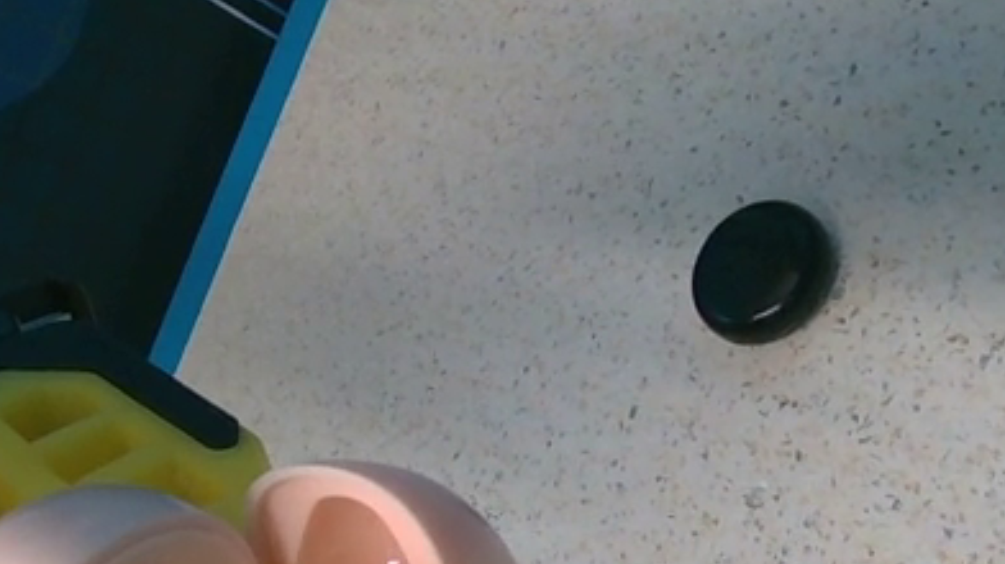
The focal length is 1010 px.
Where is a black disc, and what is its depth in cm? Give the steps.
Pixel: (765, 270)
Edges: (709, 327), (816, 220)
Size in the image = √((816 - 709)² + (327 - 220)²) = 151 px
True size ≈ 4.8 cm
Distance from the camera = focal length × true size / size in the image = 1010 × 4.8 / 151 = 32.1 cm
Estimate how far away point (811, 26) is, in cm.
36.6
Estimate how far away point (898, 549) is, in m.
0.284
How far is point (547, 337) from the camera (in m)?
0.417
